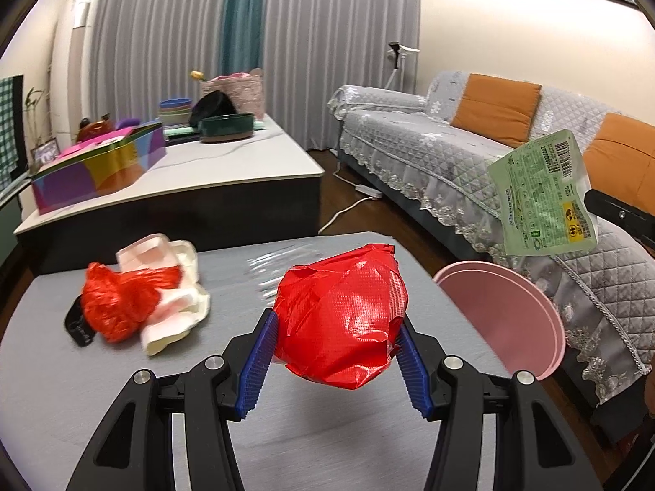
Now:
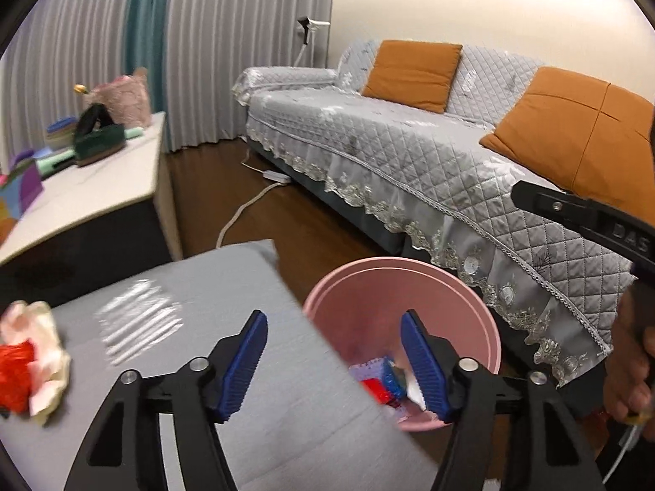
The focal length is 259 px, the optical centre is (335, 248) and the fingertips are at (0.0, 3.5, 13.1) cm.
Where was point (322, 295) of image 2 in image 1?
[440, 282]
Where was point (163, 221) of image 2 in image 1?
[318, 201]
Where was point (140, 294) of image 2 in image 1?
[294, 254]
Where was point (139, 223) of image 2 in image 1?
[297, 197]
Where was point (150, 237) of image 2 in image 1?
[304, 211]
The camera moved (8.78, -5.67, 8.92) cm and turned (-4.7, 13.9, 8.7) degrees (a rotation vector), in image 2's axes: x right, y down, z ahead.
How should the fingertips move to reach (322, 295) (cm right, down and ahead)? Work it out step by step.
In image 1: (440, 282)
Lens distortion: too large to triangulate
Depth ≈ 32.5 cm
Right of the camera = (x − centre x) × depth ÷ focal length = (322 − 335) × 32.5 ÷ 259 = -1.6 cm
Down from the camera = (y − centre y) × depth ÷ focal length = (295 − 248) × 32.5 ÷ 259 = 5.9 cm
Offset = (right, down, depth) − fingertips = (-1.6, 5.9, 32.5) − (0.0, 3.5, 13.1) = (-1.6, 2.4, 19.4) cm
Would closing now pinch that exact spot? no
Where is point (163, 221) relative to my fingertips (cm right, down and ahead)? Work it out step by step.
In image 1: (318, 201)
Lens distortion: too large to triangulate
Depth ≈ 27.0 cm
Right of the camera ≈ -21.4 cm
Down from the camera ≈ -3.4 cm
Offset = (right, down, depth) − fingertips = (-21.4, -3.4, 27.0) − (0.0, 3.5, 13.1) = (-21.4, -6.9, 13.9) cm
Would closing now pinch that exact spot? no
